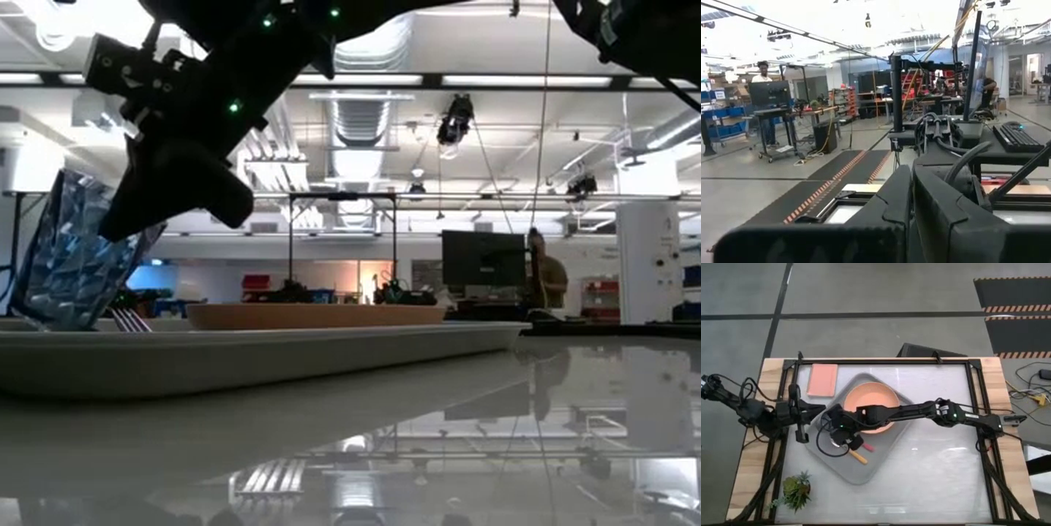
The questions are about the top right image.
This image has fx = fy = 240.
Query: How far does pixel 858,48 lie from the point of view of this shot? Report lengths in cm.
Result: Looks like 558.0 cm.
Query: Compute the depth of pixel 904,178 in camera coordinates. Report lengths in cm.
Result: I'd estimate 8.7 cm.
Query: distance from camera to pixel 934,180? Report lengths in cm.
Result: Depth: 8.4 cm.
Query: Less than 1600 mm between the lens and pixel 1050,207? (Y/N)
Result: Y
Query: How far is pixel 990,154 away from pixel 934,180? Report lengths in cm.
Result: They're about 114.6 cm apart.
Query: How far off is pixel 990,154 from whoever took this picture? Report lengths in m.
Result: Maybe 1.097 m.
